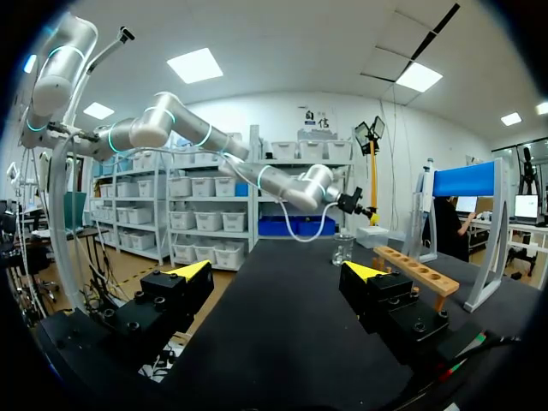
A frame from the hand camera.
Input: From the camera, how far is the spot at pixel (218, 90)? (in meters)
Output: 2.383 meters
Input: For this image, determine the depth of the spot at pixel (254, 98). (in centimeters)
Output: 254.0 centimeters
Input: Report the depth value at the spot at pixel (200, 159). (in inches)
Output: 82.5 inches
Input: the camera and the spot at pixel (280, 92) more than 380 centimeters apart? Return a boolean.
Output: false
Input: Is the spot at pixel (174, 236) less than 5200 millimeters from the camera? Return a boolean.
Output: true
